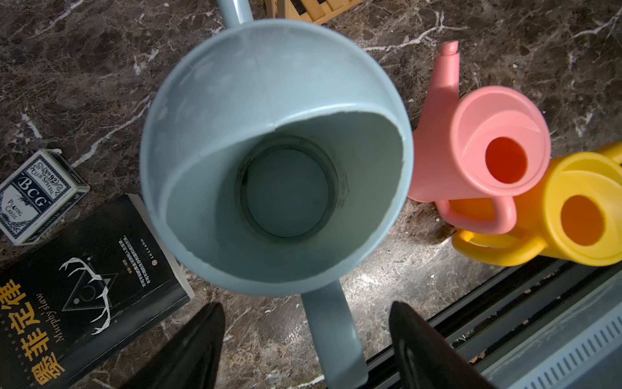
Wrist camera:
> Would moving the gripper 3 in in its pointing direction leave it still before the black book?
Yep.
